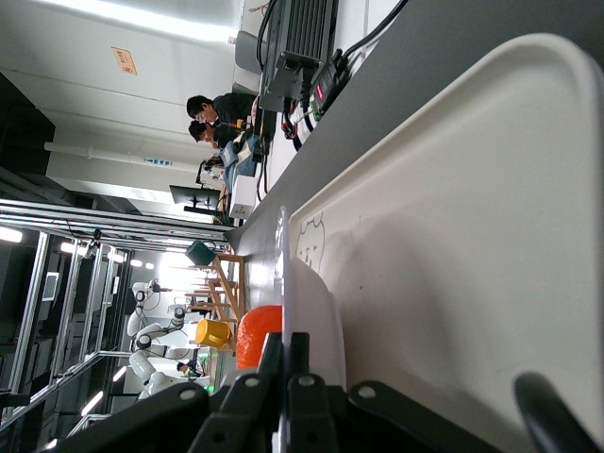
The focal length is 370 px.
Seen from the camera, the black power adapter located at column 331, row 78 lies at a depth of 37.0 centimeters.
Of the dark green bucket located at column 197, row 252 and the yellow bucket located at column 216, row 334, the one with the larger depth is the dark green bucket.
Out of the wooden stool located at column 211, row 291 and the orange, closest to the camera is the orange.
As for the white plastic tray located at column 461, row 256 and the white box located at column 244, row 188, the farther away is the white box.
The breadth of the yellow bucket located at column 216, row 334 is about 8.4 centimeters.
